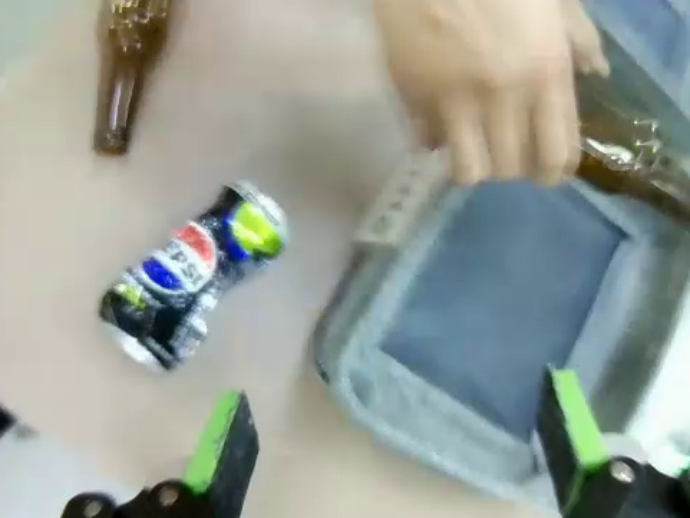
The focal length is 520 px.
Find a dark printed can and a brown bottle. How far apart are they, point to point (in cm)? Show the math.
Dark printed can: pixel (155, 309), depth ≈ 30.9 cm
Brown bottle: pixel (136, 7), depth ≈ 31.9 cm
Gap across the image ≈ 20.6 cm
Depth gap = 31.9 − 30.9 = 1.0 cm
Distance = √(gap across the image² + depth gap²) = √(20.6² + 1.0²) = 20.6 cm
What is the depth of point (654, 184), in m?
0.263
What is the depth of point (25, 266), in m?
0.339
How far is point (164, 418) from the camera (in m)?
0.343
